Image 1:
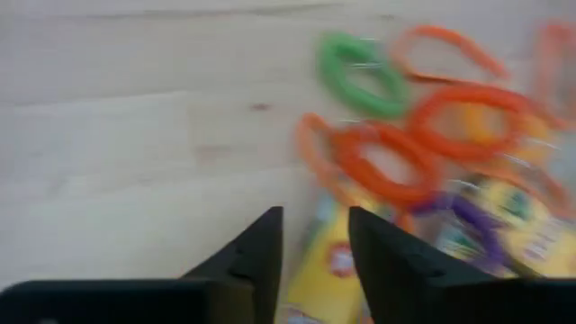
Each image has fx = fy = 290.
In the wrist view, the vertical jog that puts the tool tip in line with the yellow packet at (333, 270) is 35 millimetres down.
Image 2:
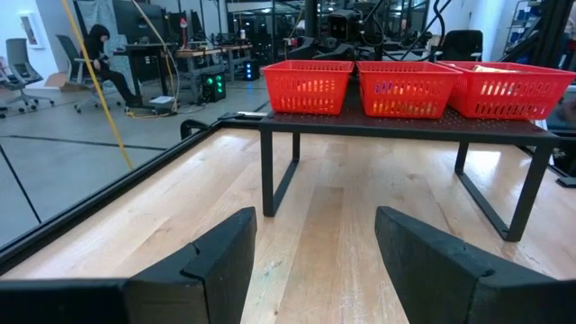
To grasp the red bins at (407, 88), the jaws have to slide right.
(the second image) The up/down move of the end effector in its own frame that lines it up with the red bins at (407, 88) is 23 millimetres up.
